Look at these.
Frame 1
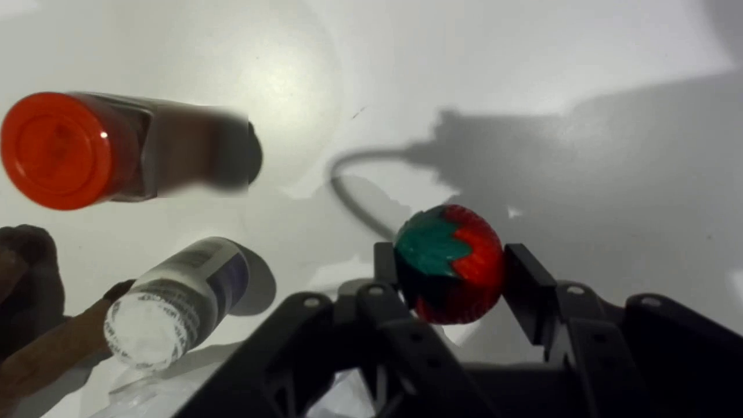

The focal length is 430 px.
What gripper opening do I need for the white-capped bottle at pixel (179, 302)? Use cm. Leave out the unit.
4.5
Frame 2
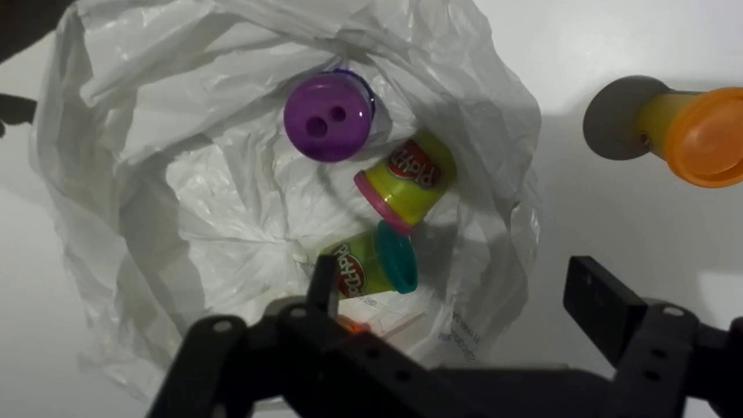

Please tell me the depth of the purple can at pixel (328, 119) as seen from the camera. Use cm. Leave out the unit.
21.8
